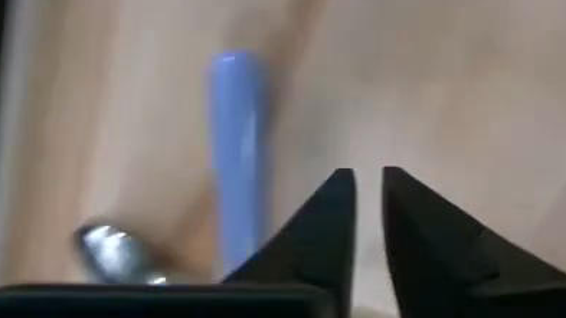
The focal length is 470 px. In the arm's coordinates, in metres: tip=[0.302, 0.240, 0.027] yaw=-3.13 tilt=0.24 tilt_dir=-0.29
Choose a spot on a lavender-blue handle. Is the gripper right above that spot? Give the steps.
Lavender-blue handle: pixel (238, 78)
Where the gripper would land: (385, 152)
Error right in the picture ~ -0.042 m
Error up in the picture ~ 0.021 m
Picture right, in the arm's axes = (cos(yaw), sin(yaw)) = (cos(-3.13), sin(-3.13)) = (-1.000, -0.012)
Picture up, in the arm's axes = (-sin(yaw), cos(yaw)) = (0.012, -1.000)
Move = error right * picture right + error up * picture up = -0.042 * (-1.000, -0.012) + 0.021 * (0.012, -1.000) = (0.042, -0.020) m
New position = tip + move = (0.302, 0.240) + (0.042, -0.020) = (0.344, 0.220) m
Distance to move = sqrt(0.042**2 + (-0.020)**2) = 0.047 m
Lined up (within 0.02 m)? 0.047 >= 0.02, so no
